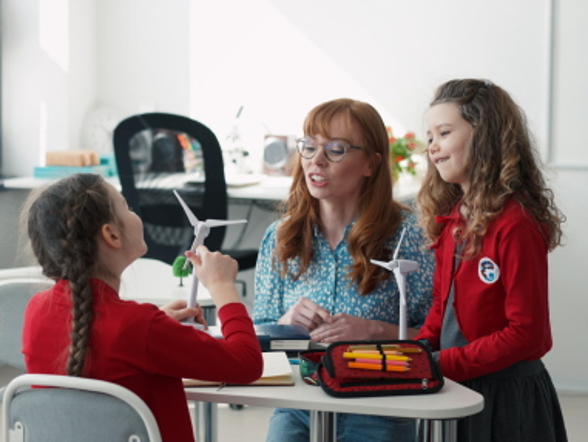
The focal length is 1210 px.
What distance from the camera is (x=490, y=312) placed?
2470mm

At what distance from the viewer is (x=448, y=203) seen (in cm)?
267

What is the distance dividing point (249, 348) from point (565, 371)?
300 centimetres

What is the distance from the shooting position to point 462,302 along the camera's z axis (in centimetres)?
250

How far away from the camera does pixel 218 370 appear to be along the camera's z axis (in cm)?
215

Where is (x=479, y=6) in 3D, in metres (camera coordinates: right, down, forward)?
(0.75, -0.86, 4.90)

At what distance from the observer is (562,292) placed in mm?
4897

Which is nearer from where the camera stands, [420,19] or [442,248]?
[442,248]

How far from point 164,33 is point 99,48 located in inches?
13.0

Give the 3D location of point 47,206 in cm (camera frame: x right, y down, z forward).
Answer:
(-43, -3, 211)

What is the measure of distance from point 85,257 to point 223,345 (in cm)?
29

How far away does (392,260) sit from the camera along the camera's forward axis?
2.65 metres

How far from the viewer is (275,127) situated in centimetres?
524

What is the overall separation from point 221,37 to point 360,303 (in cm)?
278

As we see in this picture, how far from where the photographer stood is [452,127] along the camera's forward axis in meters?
2.57

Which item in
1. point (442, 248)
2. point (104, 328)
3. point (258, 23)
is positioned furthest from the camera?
point (258, 23)

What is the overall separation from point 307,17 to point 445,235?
8.95ft

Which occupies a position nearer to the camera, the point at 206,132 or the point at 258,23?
the point at 206,132

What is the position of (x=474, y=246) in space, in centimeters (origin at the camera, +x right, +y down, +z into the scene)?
(36, 5, 245)

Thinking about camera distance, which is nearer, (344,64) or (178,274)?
(178,274)

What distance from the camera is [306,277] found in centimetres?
284

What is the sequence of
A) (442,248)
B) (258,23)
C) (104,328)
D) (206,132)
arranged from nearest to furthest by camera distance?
(104,328), (442,248), (206,132), (258,23)

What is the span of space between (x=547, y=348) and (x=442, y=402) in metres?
0.38
